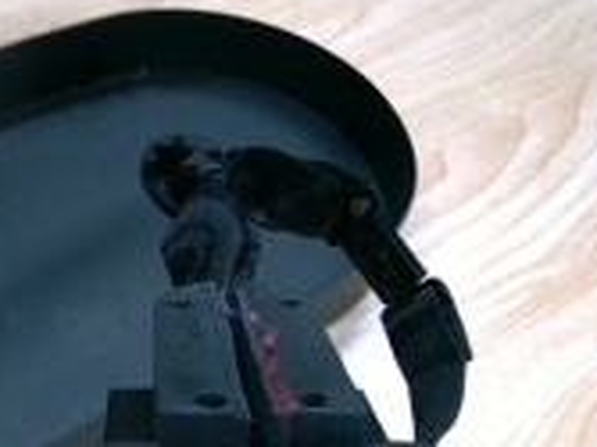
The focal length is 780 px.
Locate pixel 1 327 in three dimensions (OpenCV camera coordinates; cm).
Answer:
(-9.5, 3.3, 23.6)

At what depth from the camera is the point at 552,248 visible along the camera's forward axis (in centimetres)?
31.9

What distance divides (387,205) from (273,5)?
0.154 m

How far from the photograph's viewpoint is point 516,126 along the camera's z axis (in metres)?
0.371

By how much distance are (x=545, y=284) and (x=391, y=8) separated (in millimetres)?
184

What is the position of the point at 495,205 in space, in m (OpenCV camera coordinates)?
(0.076, -0.006, 0.331)

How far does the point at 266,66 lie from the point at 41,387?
0.583 feet

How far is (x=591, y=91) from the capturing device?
0.404m

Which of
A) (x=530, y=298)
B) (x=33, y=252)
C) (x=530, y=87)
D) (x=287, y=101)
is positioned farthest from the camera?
(x=530, y=87)

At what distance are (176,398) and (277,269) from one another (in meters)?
0.202

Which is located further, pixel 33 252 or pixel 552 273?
pixel 552 273

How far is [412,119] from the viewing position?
361 millimetres

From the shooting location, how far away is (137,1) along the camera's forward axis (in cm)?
38.8

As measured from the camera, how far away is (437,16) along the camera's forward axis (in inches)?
16.83

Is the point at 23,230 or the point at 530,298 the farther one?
the point at 530,298

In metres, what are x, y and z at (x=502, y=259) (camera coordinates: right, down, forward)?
(0.074, 0.014, 0.309)

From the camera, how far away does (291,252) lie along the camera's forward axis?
11.32 inches

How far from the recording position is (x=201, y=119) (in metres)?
0.330

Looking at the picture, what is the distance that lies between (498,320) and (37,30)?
0.238 m

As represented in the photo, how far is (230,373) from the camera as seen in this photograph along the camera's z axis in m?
0.085

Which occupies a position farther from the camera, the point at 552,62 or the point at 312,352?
the point at 552,62

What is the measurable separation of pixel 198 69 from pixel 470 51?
0.461 feet

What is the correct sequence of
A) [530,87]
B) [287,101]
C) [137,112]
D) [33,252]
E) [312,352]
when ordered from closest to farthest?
[312,352] → [33,252] → [137,112] → [287,101] → [530,87]
